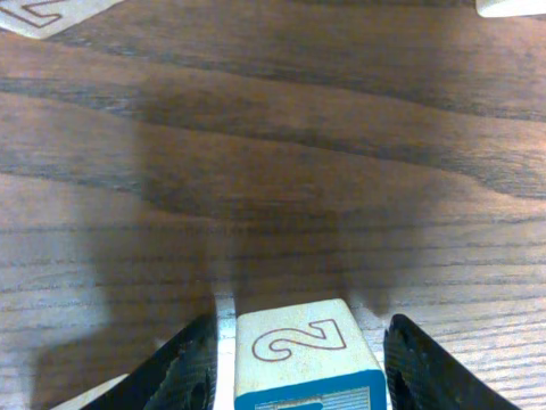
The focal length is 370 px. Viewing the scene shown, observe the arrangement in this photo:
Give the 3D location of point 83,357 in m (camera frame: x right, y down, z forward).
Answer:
(-0.048, 0.039, 0.097)

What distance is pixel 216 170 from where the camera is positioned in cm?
8.9

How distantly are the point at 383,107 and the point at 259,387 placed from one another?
0.068m

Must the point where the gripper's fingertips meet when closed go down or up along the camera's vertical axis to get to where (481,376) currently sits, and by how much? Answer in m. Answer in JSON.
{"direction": "down", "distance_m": 0.019}

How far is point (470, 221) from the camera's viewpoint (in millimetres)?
98

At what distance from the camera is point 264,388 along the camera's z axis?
71 millimetres

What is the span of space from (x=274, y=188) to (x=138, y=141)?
33 mm

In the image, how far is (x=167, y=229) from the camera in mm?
91

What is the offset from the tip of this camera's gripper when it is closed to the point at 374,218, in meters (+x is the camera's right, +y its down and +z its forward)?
(0.021, -0.030, 0.000)

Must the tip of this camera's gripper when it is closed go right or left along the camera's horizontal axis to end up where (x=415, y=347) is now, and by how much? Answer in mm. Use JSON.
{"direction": "right", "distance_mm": 23}

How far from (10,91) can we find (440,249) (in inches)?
4.31

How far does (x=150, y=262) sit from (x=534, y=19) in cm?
11.3

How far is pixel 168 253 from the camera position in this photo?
0.304ft

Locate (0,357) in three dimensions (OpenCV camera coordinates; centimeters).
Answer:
(-6.7, 3.7, 9.5)

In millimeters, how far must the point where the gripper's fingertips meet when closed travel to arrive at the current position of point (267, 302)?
11

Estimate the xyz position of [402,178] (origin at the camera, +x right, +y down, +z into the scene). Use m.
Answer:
(0.033, -0.007, 0.093)

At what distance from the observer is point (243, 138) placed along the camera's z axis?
88 millimetres

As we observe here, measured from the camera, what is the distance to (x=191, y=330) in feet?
0.271

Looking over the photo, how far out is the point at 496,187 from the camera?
96 mm

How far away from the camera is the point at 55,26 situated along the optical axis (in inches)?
3.08

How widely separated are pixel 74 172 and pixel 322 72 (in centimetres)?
6.1
